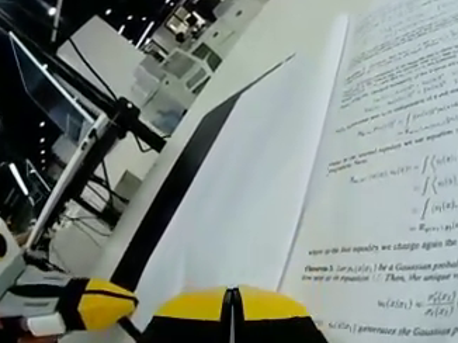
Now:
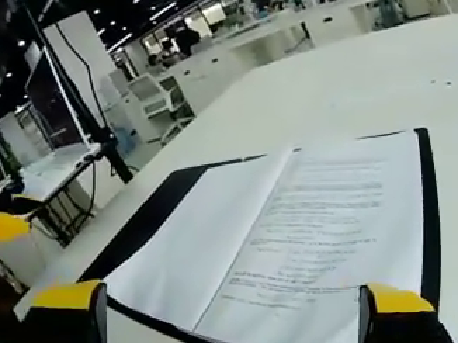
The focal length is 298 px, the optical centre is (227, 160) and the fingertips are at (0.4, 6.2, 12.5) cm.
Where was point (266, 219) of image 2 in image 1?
[346, 116]
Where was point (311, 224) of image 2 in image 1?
[444, 90]
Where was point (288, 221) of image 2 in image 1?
[394, 102]
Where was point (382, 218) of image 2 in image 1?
out of view
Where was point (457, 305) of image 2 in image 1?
out of view
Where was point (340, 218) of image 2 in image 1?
out of view
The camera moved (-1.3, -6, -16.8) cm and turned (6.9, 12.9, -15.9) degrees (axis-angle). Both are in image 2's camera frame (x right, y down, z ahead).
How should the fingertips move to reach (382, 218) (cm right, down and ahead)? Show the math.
Same point in image 1: out of view, so can't triangulate
Estimated depth ≈ 24.9 cm
Right of the camera ≈ 14.6 cm
Down from the camera ≈ 5.4 cm
From the fingertips = (right, down, depth) - fingertips = (14.6, 5.4, 24.9) - (0.4, 6.2, 12.5) = (14.2, -0.8, 12.4) cm
Is that point where the fingertips would close? no
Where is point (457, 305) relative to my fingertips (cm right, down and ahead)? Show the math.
Same point in image 1: out of view, so can't triangulate
Estimated depth ≈ 14.7 cm
Right of the camera ≈ 16.6 cm
Down from the camera ≈ 10.4 cm
From the fingertips = (right, down, depth) - fingertips = (16.6, 10.4, 14.7) - (0.4, 6.2, 12.5) = (16.2, 4.2, 2.2) cm
Is that point where the fingertips would close? no
